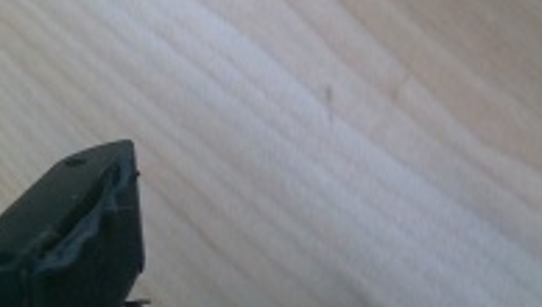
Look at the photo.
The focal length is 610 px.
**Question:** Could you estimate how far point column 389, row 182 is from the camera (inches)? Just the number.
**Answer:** 5.7

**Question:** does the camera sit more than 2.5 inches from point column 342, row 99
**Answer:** yes

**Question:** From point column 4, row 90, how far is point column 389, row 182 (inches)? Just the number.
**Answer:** 3.6

